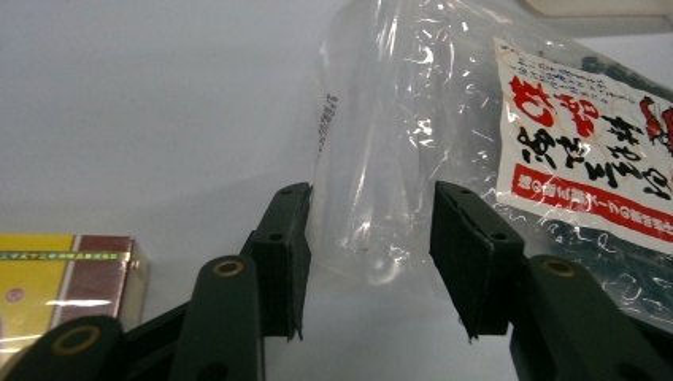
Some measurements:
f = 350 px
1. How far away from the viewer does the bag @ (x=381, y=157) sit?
about 13 centimetres
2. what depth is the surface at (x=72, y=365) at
about 4 centimetres
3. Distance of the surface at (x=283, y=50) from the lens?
about 16 centimetres
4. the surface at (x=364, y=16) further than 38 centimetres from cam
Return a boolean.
false
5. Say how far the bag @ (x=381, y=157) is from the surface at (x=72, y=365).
about 11 centimetres
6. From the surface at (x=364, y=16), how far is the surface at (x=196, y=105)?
about 10 centimetres
